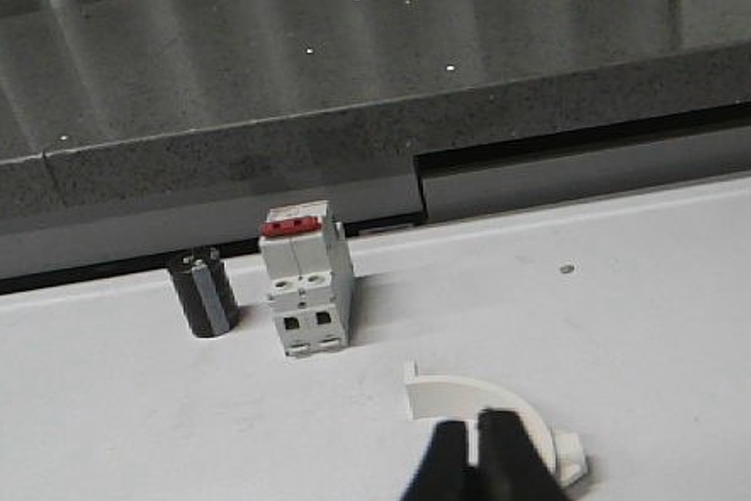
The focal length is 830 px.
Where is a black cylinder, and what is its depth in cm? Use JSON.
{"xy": [204, 294], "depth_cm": 48.2}
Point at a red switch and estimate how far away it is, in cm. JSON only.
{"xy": [293, 226], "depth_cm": 45.0}
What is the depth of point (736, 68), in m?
0.534
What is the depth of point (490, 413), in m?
0.115
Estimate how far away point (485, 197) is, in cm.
58.2
